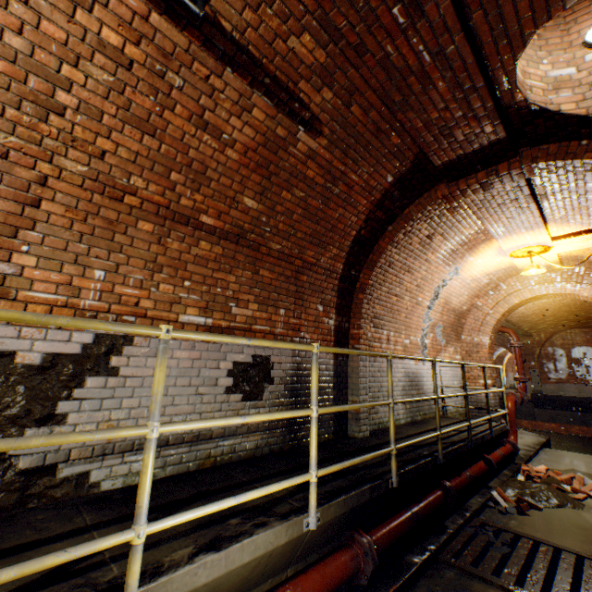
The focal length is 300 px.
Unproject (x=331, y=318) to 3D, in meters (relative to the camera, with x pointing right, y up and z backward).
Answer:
(0.59, -0.37, -4.87)

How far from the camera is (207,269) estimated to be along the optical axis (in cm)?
336

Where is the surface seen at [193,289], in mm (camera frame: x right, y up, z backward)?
(-1121, 66, -3246)

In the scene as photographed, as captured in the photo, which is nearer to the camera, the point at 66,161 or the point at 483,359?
the point at 66,161

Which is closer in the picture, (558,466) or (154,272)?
(154,272)

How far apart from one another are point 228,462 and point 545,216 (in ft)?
21.5

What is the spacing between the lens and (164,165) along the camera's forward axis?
9.32 feet

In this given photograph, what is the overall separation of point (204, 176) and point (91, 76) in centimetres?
112

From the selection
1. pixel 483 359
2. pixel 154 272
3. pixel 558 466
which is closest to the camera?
pixel 154 272

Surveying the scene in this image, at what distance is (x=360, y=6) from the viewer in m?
2.27

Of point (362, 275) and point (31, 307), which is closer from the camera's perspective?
point (31, 307)

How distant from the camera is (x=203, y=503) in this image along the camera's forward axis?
2.30 m

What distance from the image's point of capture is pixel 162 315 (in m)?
2.99

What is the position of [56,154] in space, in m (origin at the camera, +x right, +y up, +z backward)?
(-1.91, 1.13, -2.37)

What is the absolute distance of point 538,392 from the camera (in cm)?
1898

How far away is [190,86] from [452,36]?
7.41 ft

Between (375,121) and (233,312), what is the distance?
9.06 ft

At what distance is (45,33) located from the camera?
6.77 ft

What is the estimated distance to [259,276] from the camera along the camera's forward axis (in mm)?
3854

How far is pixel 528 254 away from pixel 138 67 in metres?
7.87

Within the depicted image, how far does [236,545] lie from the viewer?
1.78 metres

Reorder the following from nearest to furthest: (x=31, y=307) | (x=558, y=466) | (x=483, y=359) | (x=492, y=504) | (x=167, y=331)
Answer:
(x=167, y=331) → (x=31, y=307) → (x=492, y=504) → (x=558, y=466) → (x=483, y=359)

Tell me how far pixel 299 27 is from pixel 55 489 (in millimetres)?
4193
